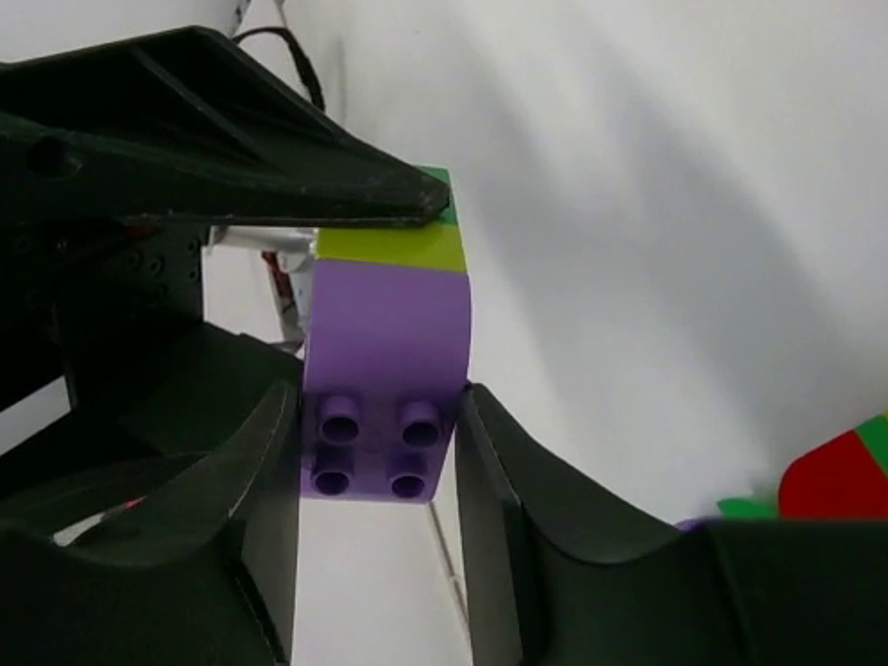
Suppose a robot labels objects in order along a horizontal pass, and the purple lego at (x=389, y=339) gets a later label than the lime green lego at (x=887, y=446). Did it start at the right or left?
Right.
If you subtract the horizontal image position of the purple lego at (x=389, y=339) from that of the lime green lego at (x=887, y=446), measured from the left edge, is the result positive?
Yes.
